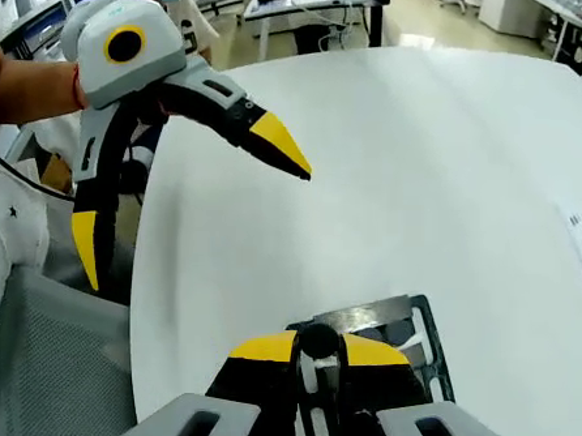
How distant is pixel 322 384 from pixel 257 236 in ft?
0.553

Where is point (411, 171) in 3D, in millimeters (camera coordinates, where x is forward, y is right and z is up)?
(323, 152, 58)

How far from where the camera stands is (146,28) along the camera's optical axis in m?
0.123

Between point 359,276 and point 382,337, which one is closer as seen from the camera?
point 382,337

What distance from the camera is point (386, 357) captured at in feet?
0.272

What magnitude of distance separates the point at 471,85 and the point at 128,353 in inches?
27.85

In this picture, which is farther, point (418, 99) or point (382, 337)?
point (418, 99)

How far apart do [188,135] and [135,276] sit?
0.785 feet

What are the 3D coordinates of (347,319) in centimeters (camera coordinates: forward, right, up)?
(20.5, 4.4, -8.0)

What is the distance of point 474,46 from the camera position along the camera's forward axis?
1.909m

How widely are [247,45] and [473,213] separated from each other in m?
2.539

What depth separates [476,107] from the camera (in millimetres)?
375

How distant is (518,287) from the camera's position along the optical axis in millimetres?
224

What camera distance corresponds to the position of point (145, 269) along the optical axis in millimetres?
301

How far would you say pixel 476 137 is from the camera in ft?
1.113

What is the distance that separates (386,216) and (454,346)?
6.34 inches

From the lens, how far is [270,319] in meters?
0.257

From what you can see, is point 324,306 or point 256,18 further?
point 256,18

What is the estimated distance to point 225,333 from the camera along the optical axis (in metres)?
0.253

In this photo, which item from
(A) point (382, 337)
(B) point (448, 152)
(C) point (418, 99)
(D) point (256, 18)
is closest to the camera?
(A) point (382, 337)

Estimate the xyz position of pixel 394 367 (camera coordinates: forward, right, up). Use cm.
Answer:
(7.4, 3.2, -4.8)

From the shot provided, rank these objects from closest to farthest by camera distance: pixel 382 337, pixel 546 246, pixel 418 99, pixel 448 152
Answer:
pixel 382 337, pixel 546 246, pixel 448 152, pixel 418 99

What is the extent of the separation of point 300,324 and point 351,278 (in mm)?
68
